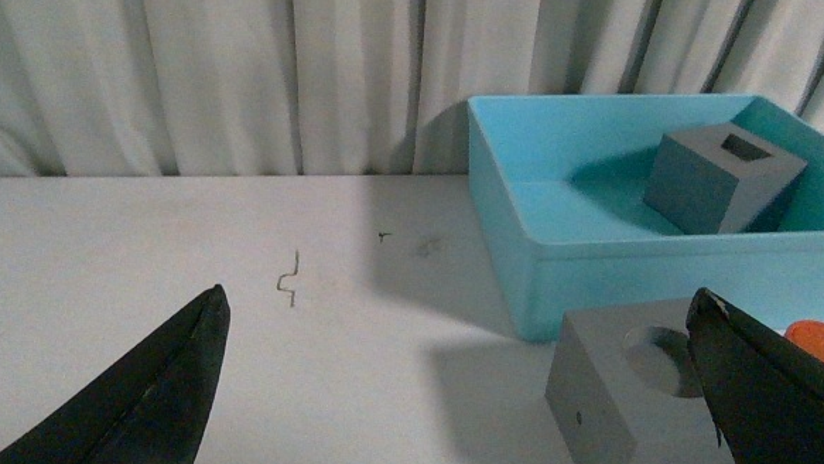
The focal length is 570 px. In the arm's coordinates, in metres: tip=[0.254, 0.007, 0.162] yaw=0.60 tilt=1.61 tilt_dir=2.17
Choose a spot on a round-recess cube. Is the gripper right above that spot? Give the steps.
Round-recess cube: pixel (636, 408)
Spot straight below the gripper: below the picture
Offset right in the picture ≈ 0.122 m
Offset up in the picture ≈ 0.119 m
Picture right, in the arm's axes = (cos(yaw), sin(yaw)) = (cos(0.60), sin(0.60)) = (0.825, 0.565)
Picture up, in the arm's axes = (-sin(yaw), cos(yaw)) = (-0.565, 0.825)
Move = offset right * picture right + offset up * picture up = 0.122 * (0.825, 0.565) + 0.119 * (-0.565, 0.825) = (0.033, 0.167) m
Target = tip + move = (0.254, 0.007) + (0.033, 0.167) = (0.287, 0.174) m
Length of the move = sqrt(0.033^2 + 0.167^2) = 0.170 m
Lined up (within 0.02 m)? 0.170 >= 0.02, so no
